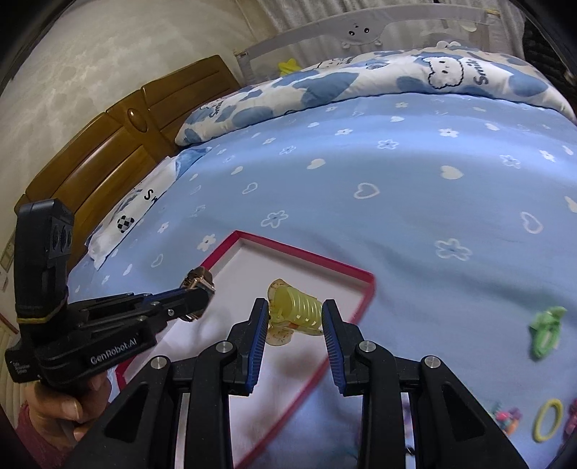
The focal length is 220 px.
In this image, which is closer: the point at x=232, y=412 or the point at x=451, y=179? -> The point at x=232, y=412, I think.
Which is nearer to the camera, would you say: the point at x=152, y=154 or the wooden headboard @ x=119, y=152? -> I'd say the wooden headboard @ x=119, y=152.
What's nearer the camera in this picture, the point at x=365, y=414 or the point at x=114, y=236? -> the point at x=365, y=414
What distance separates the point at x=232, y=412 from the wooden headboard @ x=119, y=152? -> Somewhere around 131.1 cm.
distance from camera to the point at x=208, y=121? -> Estimated at 100.5 cm.
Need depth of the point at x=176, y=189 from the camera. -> I'd estimate 70.6 cm.
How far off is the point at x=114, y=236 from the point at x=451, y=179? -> My estimate is 97.8 cm.
